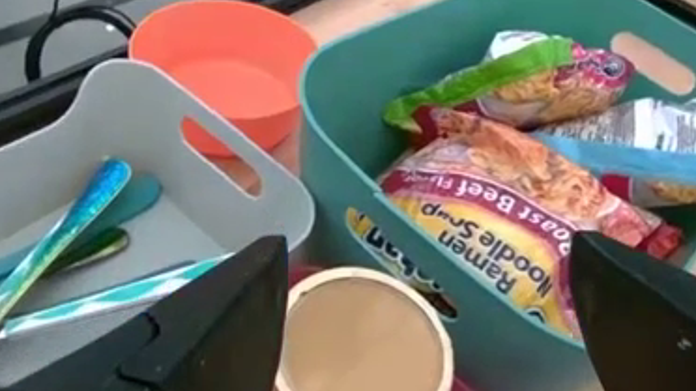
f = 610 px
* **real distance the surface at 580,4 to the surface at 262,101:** 0.227 m
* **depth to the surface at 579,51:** 0.325 m
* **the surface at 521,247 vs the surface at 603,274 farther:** the surface at 521,247
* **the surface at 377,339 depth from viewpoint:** 0.198 m
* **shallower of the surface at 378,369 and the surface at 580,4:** the surface at 378,369
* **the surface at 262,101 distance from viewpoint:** 0.410 m
